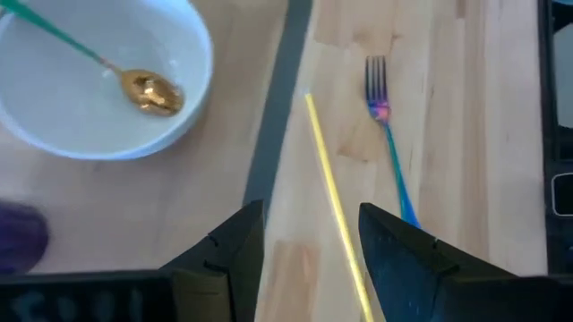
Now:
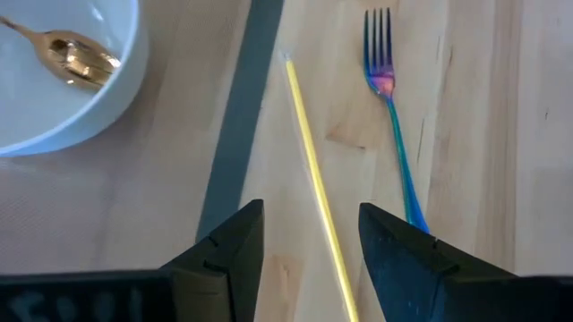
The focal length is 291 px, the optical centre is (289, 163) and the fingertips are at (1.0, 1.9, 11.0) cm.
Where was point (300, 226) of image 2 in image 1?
[317, 221]
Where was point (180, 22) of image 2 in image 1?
[226, 66]
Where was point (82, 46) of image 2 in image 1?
[159, 83]
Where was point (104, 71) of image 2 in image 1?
[174, 101]
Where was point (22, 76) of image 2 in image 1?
[110, 103]
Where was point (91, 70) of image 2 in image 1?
[166, 100]
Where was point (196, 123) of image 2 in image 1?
[236, 141]
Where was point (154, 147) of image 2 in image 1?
[203, 161]
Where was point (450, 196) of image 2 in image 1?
[436, 198]
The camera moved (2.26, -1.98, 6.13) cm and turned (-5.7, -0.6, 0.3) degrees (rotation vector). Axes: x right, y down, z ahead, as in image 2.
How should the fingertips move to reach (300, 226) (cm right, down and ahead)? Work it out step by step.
In image 1: (317, 221)
Lens distortion: small
With the camera's turn undone = (317, 221) rotated by (5.7, 0.6, -0.3) degrees = (320, 191)
Disparity in y = 191 - 226 = -35 px
Pixels from centre = 191 - 163 = 28 px
Depth = (focal length · move down - pixels from centre · move ahead) / disparity = (291 · (-1.98) - 28 · 6.13) / (-35) = (-576.18 - 171.64) / (-35) = -747.82 / (-35) = 21.4 cm
Right of the camera = (x - centre x) · depth / focal length = (300 - 289) · 21.4 / 291 = 0.8 cm
Down from the camera = (y - centre y) · depth / focal length = (226 - 163) · 21.4 / 291 = 4.6 cm
From the fingertips = (right, down, depth) - fingertips = (0.8, 4.6, 21.4) - (1.0, 1.9, 11.0) = (-0.2, 2.7, 10.4) cm
Would closing now pinch that exact spot? no
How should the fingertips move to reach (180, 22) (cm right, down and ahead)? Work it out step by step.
In image 1: (226, 66)
Lens distortion: small
With the camera's turn undone = (226, 66) rotated by (5.7, 0.6, -0.3) degrees = (226, 33)
Disparity in x = 226 - 180 = 46 px
Pixels from centre = 226 - 289 = -63 px
Depth = (focal length · move right - pixels from centre · move ahead) / disparity = (291 · 2.26 - (-63) · 6.13) / 46 = (657.66 - (-386.19)) / 46 = 1043.85 / 46 = 22.7 cm
Right of the camera ≈ -8.5 cm
Down from the camera ≈ -11.1 cm
From the fingertips = (right, down, depth) - fingertips = (-8.5, -11.1, 22.7) - (1.0, 1.9, 11.0) = (-9.5, -13.0, 11.7) cm
Would closing now pinch that exact spot? no
